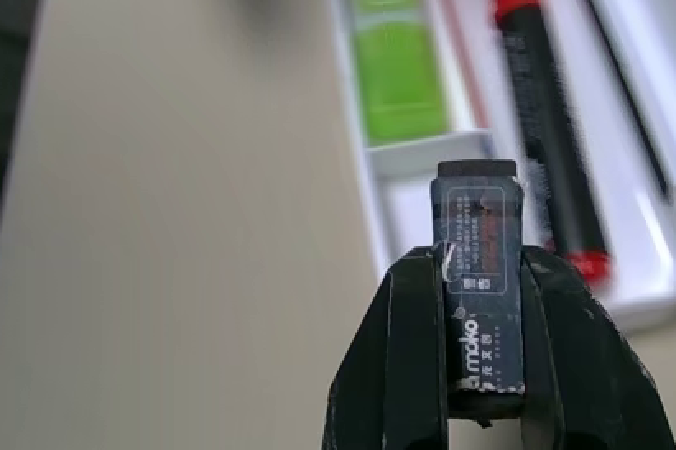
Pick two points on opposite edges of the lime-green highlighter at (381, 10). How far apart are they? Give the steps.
True size ≈ 2.2 cm
Endpoints: (355, 15), (423, 3)
Apparent size = √((423 - 355)² + (15 - 3)²) = 69 px
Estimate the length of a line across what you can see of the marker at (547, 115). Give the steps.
True size ≈ 1.4 cm
Endpoints: (521, 123), (568, 110)
Apparent size = √((568 - 521)² + (123 - 110)²) = 49 px
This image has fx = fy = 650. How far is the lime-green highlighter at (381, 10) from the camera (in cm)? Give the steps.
Distance from the camera = focal length × true size / apparent size = 650 × 2.2 / 69 = 20.7 cm
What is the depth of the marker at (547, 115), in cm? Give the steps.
Distance from the camera = focal length × true size / apparent size = 650 × 1.4 / 49 = 18.6 cm
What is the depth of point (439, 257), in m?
0.12
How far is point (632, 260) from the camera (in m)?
0.18
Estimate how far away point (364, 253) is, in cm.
19.0
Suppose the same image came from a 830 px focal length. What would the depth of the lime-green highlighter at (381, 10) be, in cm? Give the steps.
Distance from the camera = focal length × true size / apparent size = 830 × 2.2 / 69 = 26.5 cm
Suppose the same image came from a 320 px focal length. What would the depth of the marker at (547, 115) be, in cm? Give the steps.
Distance from the camera = focal length × true size / apparent size = 320 × 1.4 / 49 = 9.1 cm
